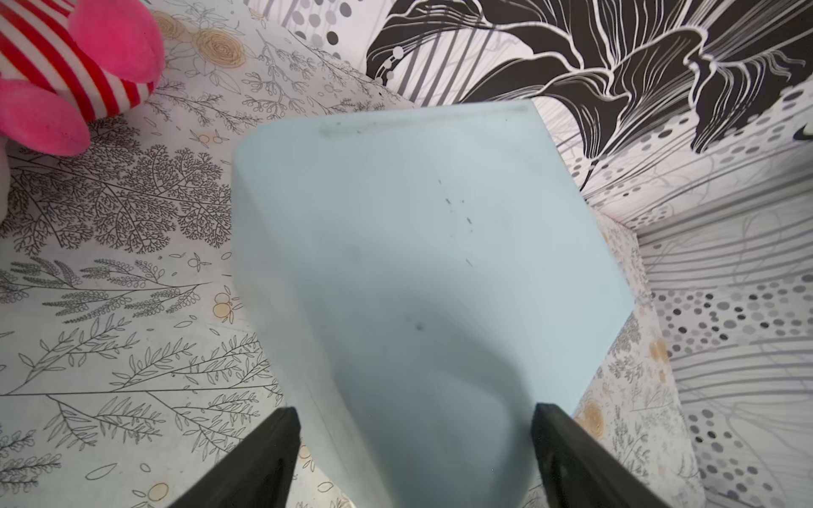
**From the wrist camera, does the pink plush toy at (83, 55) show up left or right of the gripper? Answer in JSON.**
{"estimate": "left"}

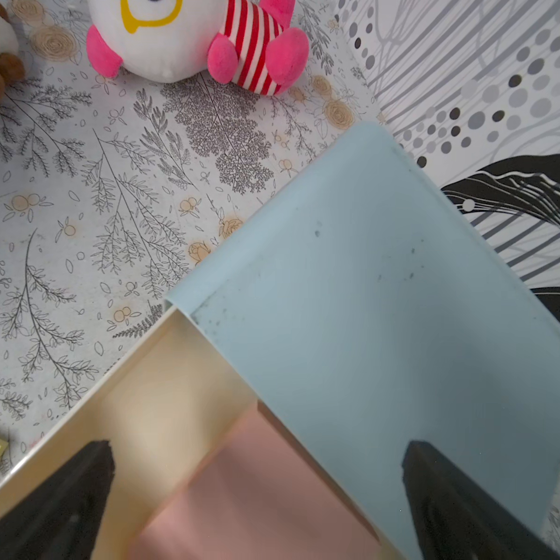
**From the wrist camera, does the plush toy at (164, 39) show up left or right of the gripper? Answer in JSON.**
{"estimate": "left"}

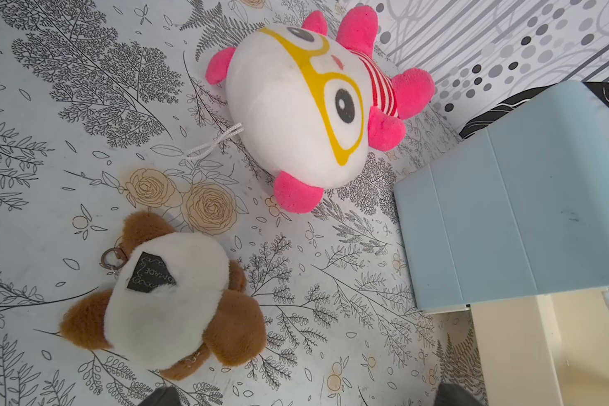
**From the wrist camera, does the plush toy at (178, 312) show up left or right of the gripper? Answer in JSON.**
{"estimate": "left"}

